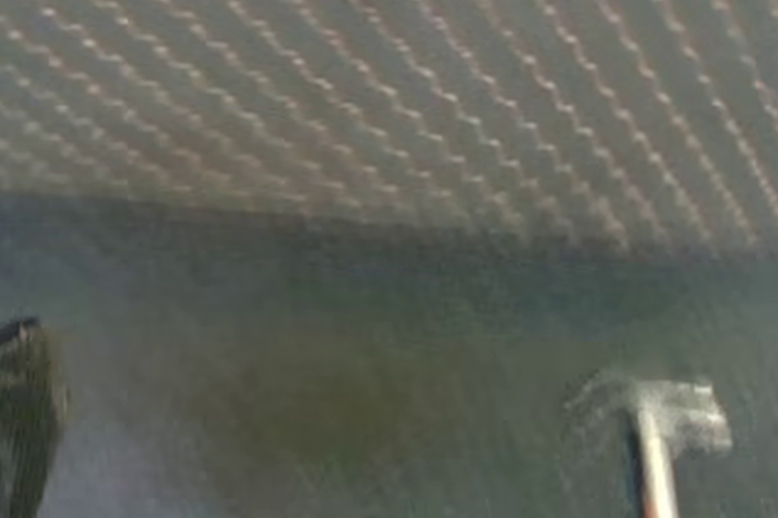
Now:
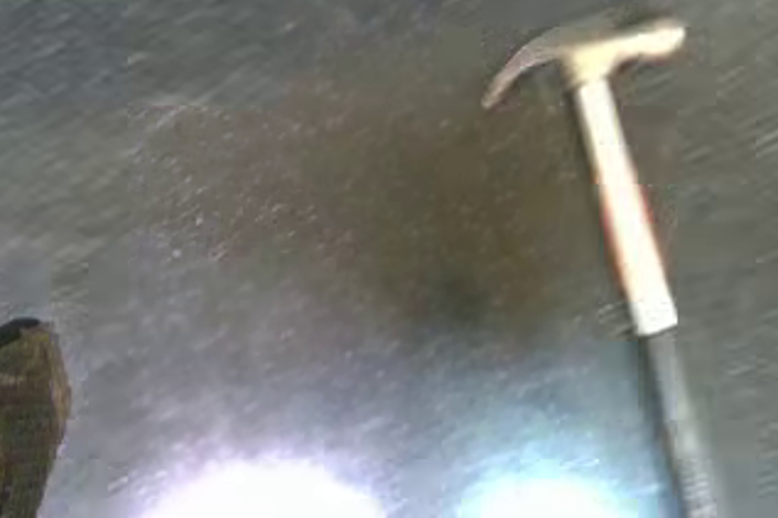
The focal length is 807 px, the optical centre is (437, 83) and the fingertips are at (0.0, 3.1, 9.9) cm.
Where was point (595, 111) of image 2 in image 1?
[656, 460]
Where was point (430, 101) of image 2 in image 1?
[515, 391]
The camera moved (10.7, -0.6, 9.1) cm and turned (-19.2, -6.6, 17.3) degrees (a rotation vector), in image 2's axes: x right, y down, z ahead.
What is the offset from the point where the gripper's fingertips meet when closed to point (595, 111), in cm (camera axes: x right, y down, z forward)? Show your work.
In image 1: (656, 460)
Lens distortion: small
With the camera's turn undone = (656, 460) rotated by (19.2, 6.6, -17.3) degrees = (798, 88)
Shift in x = 798 - 595 = 203 px
Pixels from centre = 798 - 437 = 361 px
Depth = (focal length · move right - pixels from centre · move ahead) / shift = (807 · 10.7 - 361 · 9.1) / 203 = (8634.9 - 3285.1) / 203 = 5349.8 / 203 = 26.4 cm
Right of the camera = (x - centre x) · depth / focal length = (595 - 437) · 26.4 / 807 = 5.2 cm
Down from the camera = (y - centre y) · depth / focal length = (111 - 83) · 26.4 / 807 = 0.9 cm
Offset = (right, down, depth) - fingertips = (5.2, 0.9, 26.4) - (0.0, 3.1, 9.9) = (5.2, -2.2, 16.5) cm
Would closing now pinch that exact spot? no
